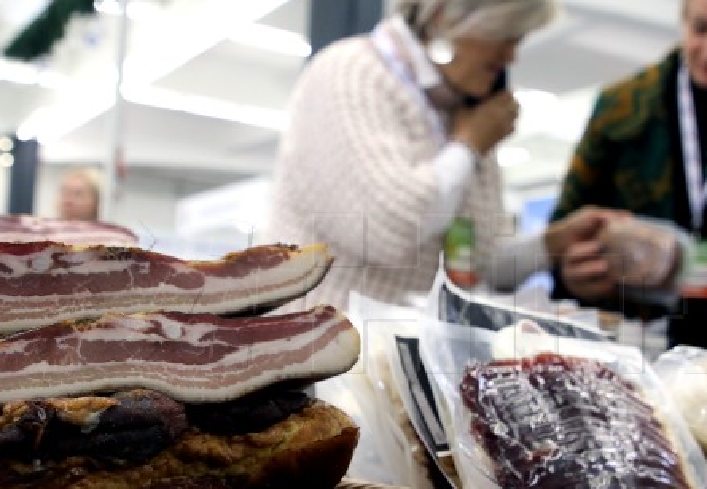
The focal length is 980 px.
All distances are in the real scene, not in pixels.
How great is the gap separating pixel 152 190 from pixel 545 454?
50.8 feet

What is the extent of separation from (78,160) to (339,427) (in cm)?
1391

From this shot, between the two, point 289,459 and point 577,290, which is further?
point 577,290

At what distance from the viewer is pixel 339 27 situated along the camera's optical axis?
367 centimetres

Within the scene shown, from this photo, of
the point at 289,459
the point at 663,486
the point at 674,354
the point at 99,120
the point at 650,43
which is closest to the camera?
the point at 289,459

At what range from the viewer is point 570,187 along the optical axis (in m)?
2.26

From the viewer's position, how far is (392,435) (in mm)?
877

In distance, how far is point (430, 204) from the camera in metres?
1.68

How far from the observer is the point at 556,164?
11425 millimetres

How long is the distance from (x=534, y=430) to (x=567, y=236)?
1.01m

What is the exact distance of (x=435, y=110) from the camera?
1.88m

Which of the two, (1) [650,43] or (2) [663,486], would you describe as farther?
(1) [650,43]

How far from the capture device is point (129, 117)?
1201 cm

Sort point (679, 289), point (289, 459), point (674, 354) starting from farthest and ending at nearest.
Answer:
point (679, 289)
point (674, 354)
point (289, 459)

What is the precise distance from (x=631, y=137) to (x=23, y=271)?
5.81ft

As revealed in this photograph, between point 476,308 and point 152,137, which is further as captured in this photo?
point 152,137

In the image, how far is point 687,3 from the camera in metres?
2.15

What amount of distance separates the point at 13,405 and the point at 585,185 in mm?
1847

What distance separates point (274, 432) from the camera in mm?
646

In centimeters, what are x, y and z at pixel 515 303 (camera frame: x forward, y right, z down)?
(113, 19, 7)

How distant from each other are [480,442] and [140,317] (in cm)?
31

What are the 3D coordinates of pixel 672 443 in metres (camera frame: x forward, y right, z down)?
(0.84, 0.28, 0.17)

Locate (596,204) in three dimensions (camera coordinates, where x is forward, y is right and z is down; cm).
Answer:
(228, 57, -9)
